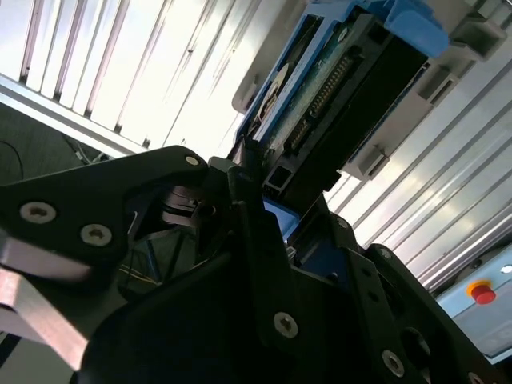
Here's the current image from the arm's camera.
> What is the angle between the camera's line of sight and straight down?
around 31°
